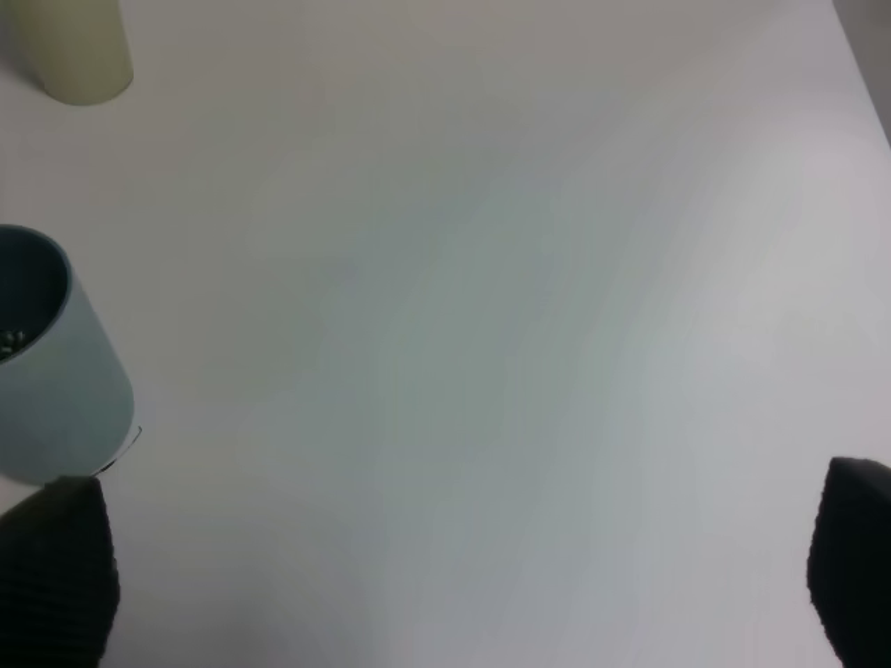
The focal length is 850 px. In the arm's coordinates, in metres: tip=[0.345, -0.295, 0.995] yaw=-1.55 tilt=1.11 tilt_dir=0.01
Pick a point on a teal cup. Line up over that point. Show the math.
Teal cup: at (50, 369)
Going straight down, the gripper lands: below the picture
Error right in the picture ≈ -0.112 m
Error up in the picture ≈ 0.101 m
Picture right, in the arm's axes = (cos(yaw), sin(yaw)) = (cos(-1.55), sin(-1.55)) = (0.021, -1.000)
Picture up, in the arm's axes = (-sin(yaw), cos(yaw)) = (1.000, 0.021)
Move = error right · picture right + error up · picture up = -0.112 · (0.021, -1.000) + 0.101 · (1.000, 0.021) = (0.099, 0.114) m
Target = tip + move = (0.345, -0.295) + (0.099, 0.114) = (0.444, -0.181) m
Length of the move = √(0.099² + 0.114²) = 0.151 m
Lined up to begin with (within 0.02 m)? 0.151 ≥ 0.02, so no
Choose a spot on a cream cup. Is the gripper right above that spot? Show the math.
Cream cup: at (74, 48)
Going straight down, the gripper lands: below the picture
Error right in the picture ≈ -0.169 m
Error up in the picture ≈ 0.313 m
Picture right, in the arm's axes = (cos(yaw), sin(yaw)) = (cos(-1.55), sin(-1.55)) = (0.021, -1.000)
Picture up, in the arm's axes = (-sin(yaw), cos(yaw)) = (1.000, 0.021)
Move = error right · picture right + error up · picture up = -0.169 · (0.021, -1.000) + 0.313 · (1.000, 0.021) = (0.309, 0.176) m
Target = tip + move = (0.345, -0.295) + (0.309, 0.176) = (0.654, -0.119) m
Length of the move = √(0.309² + 0.176²) = 0.356 m
Lined up (within 0.02 m)? 0.356 ≥ 0.02, so no
